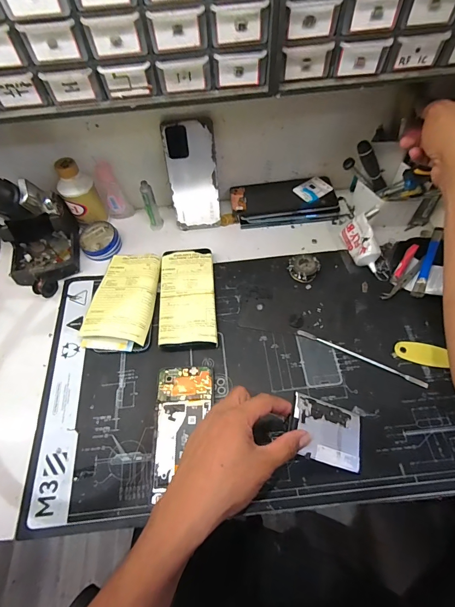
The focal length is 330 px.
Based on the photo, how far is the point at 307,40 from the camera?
307mm

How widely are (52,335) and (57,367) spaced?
52mm

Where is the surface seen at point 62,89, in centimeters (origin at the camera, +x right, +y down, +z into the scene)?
(-15.9, -20.5, 32.1)

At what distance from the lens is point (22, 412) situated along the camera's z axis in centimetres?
41.6

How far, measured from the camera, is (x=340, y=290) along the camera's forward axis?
48.9 centimetres

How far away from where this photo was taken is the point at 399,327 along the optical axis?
0.455 m

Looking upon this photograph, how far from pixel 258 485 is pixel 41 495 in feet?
0.812

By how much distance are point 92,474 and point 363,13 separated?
0.529 m

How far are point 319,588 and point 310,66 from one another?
2.371 feet

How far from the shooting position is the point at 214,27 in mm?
292

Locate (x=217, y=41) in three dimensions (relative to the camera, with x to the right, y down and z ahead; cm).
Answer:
(-0.9, -23.5, 30.0)

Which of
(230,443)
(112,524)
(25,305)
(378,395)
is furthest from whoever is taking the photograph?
(25,305)

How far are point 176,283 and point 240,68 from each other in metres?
0.271

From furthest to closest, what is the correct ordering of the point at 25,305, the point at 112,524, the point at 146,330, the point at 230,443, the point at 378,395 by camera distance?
the point at 25,305, the point at 146,330, the point at 378,395, the point at 112,524, the point at 230,443

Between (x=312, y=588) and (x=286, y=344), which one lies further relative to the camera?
(x=312, y=588)

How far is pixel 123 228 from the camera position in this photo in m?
0.579

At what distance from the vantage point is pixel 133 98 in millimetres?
334

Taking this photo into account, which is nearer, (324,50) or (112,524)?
(324,50)

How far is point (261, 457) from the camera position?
0.304 meters

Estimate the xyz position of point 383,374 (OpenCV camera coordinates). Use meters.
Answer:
(0.197, 0.090, 0.422)

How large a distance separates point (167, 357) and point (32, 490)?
205 millimetres

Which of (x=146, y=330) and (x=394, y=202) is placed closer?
(x=146, y=330)

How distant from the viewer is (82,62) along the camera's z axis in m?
0.304
